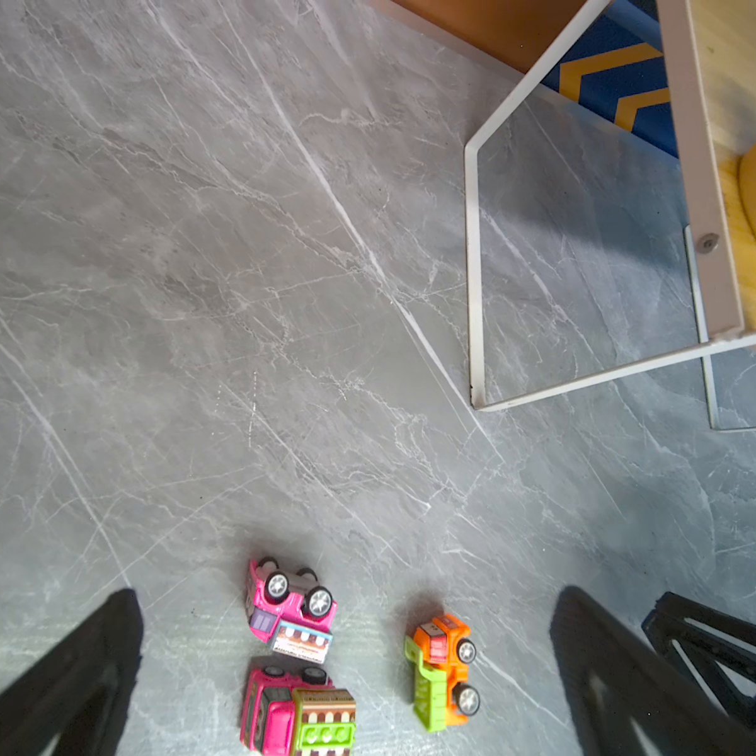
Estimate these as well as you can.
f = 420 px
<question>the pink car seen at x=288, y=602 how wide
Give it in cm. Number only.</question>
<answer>4.5</answer>
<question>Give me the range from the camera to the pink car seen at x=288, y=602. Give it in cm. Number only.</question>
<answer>20.5</answer>
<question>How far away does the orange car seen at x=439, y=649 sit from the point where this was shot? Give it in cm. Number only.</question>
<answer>23.7</answer>
